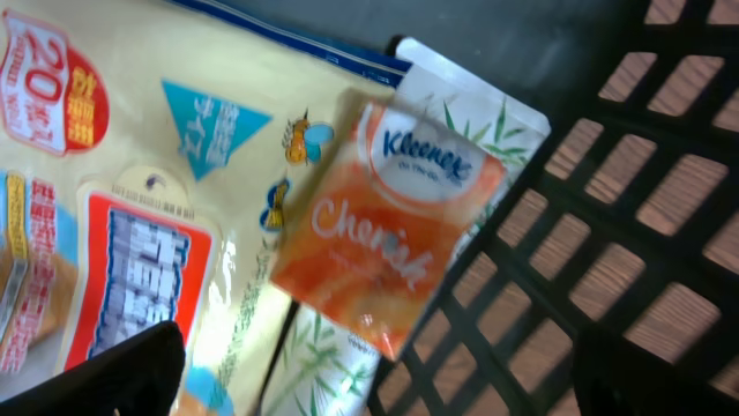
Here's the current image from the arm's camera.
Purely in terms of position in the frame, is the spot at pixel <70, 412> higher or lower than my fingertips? lower
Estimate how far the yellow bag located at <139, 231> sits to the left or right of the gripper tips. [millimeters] 78 mm left
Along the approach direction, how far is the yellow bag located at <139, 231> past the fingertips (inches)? 1.5 in
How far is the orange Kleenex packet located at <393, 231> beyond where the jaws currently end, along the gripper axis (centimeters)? 3.4 cm
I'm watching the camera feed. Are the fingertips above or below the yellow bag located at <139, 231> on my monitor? below
